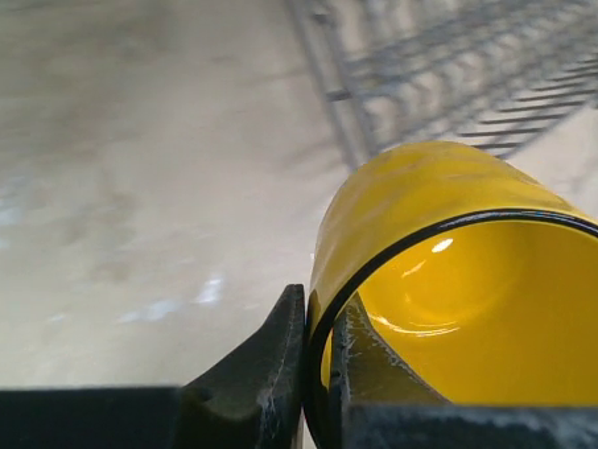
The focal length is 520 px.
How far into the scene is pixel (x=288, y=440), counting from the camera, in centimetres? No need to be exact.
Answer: Its depth is about 7 centimetres.
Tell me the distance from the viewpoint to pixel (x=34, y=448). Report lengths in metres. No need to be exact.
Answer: It's roughly 0.03 metres from the lens.
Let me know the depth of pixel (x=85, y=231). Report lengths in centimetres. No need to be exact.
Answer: 33 centimetres or so.
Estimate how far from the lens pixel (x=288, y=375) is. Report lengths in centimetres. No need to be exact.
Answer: 9 centimetres or so.
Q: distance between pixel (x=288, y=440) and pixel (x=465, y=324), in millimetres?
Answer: About 125 millimetres apart.
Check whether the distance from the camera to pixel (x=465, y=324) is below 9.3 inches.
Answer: Yes.
